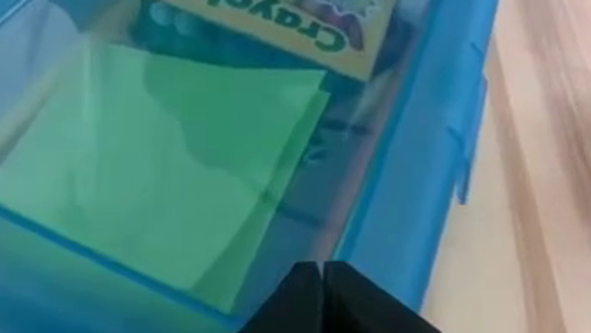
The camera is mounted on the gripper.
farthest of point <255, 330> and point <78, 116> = point <78, 116>
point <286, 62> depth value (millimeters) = 194
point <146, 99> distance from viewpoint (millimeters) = 184
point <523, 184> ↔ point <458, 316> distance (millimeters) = 60
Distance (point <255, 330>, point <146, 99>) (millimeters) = 126
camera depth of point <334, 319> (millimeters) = 87
